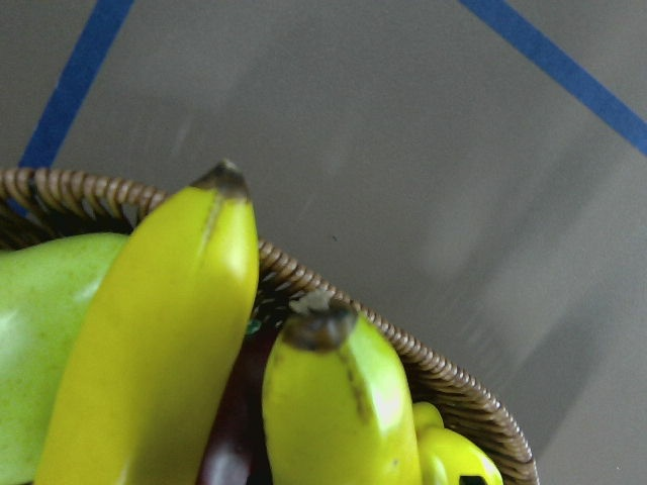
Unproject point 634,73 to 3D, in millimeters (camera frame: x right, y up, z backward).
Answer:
(129, 70, -192)

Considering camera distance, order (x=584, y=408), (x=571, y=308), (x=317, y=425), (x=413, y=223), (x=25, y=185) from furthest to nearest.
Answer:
(x=584, y=408), (x=571, y=308), (x=413, y=223), (x=25, y=185), (x=317, y=425)

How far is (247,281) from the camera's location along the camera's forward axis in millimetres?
115

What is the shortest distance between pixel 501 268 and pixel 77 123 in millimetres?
185

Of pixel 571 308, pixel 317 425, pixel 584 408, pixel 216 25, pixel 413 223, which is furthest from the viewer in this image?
pixel 584 408

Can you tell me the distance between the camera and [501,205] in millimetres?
203

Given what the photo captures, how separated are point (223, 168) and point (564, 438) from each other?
0.783ft

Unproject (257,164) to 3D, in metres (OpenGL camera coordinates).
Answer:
(-0.026, 0.030, -0.183)

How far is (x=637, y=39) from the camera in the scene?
188mm

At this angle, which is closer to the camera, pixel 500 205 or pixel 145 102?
pixel 145 102

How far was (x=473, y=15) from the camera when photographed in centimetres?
17.7

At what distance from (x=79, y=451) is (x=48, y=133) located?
116 mm

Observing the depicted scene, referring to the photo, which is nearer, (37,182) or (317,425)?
(317,425)

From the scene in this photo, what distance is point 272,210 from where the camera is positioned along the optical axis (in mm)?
190

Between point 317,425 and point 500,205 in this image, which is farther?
point 500,205

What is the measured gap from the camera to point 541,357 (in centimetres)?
23.0

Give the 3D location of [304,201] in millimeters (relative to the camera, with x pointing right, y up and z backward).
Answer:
(-8, 16, -190)

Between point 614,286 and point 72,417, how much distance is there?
0.230 meters

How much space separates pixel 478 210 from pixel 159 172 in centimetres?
13.3

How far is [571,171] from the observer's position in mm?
202

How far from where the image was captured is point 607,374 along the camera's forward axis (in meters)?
0.240

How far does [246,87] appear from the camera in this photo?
0.174m

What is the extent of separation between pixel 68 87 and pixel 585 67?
0.200 meters
